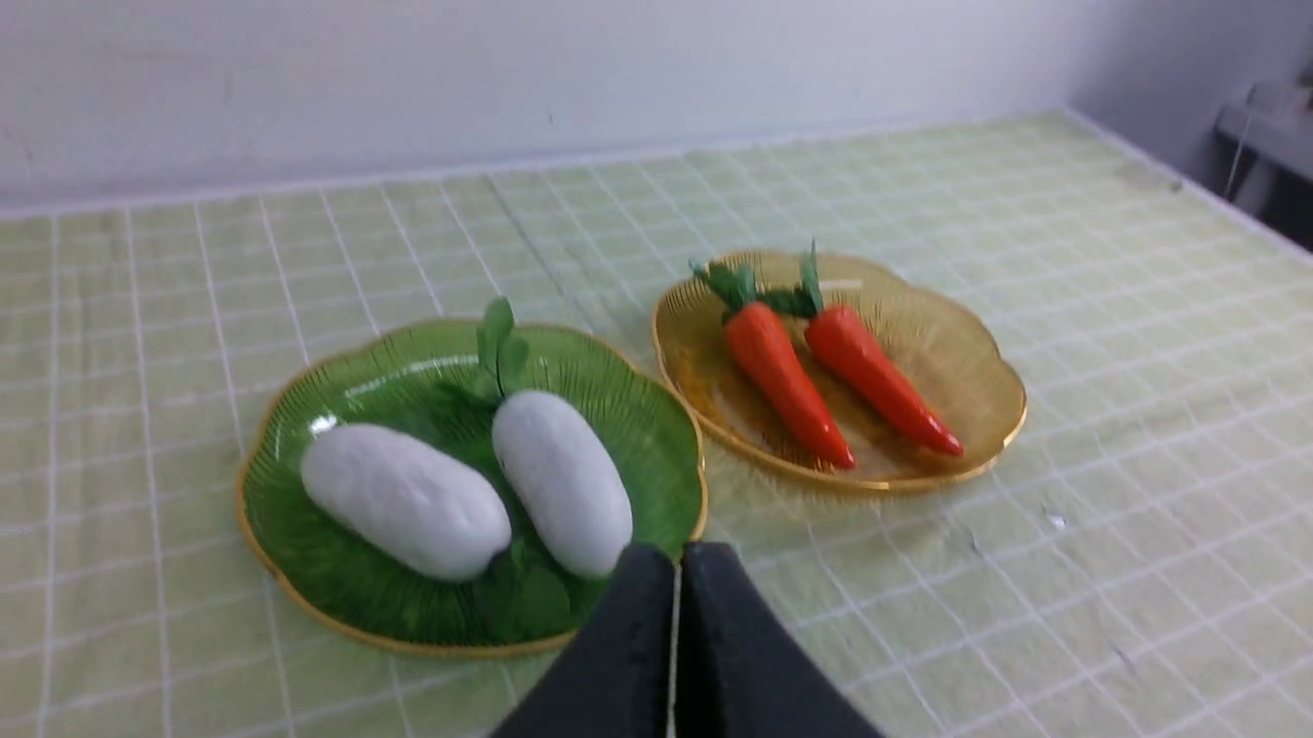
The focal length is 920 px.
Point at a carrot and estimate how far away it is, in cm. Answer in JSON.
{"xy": [759, 341], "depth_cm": 62.6}
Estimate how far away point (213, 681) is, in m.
0.428
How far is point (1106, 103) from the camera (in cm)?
115.6
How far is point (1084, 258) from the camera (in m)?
0.845
